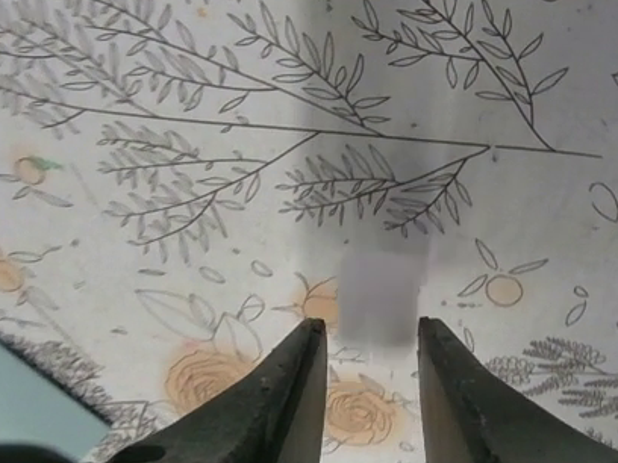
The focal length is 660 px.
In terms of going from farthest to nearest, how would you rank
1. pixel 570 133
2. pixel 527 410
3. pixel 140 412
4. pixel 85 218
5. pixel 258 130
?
pixel 140 412 > pixel 85 218 > pixel 258 130 > pixel 570 133 > pixel 527 410

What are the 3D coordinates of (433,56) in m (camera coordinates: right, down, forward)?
(0.027, -0.038, 0.140)

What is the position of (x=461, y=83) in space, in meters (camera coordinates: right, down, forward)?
(0.033, -0.032, 0.141)

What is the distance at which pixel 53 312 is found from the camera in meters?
0.213

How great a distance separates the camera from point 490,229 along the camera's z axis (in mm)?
155

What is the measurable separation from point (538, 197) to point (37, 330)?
0.163 metres

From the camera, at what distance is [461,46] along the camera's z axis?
0.137 metres

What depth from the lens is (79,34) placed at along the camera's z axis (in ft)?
0.536

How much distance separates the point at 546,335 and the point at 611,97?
0.064 metres

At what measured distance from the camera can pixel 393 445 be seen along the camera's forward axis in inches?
7.82

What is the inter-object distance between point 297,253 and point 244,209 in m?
0.018

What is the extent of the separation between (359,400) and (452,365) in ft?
0.297

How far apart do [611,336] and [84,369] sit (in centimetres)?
16.4

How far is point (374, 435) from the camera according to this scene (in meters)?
0.199

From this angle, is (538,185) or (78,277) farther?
(78,277)

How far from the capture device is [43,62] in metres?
0.170

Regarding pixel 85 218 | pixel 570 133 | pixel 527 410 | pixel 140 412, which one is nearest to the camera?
pixel 527 410

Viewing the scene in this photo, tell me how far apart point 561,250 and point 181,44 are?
102 mm

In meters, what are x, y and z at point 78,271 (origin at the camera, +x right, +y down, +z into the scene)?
(-0.068, 0.012, 0.201)

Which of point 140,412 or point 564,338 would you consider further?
point 140,412

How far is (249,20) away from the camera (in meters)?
0.149

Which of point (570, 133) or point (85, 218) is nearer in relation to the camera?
point (570, 133)

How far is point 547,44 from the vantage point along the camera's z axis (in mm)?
132
